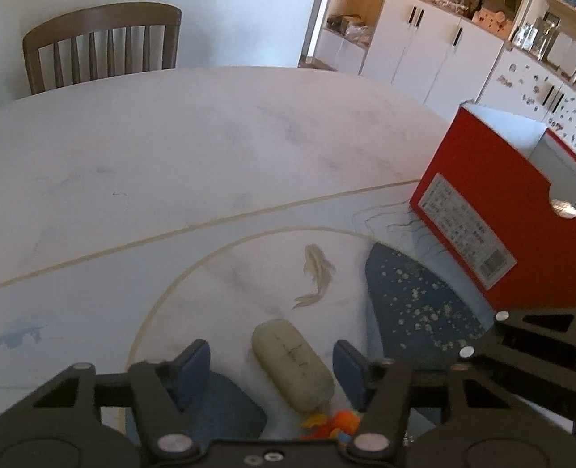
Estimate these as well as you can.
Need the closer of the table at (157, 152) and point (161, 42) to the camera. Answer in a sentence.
Between the table at (157, 152) and point (161, 42), the one more in the foreground is the table at (157, 152).
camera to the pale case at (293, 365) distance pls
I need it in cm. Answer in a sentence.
The pale case at (293, 365) has a depth from the camera of 15.2 cm.
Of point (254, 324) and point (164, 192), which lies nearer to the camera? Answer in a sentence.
When point (254, 324) and point (164, 192) are compared by distance to the camera, the closer is point (254, 324).
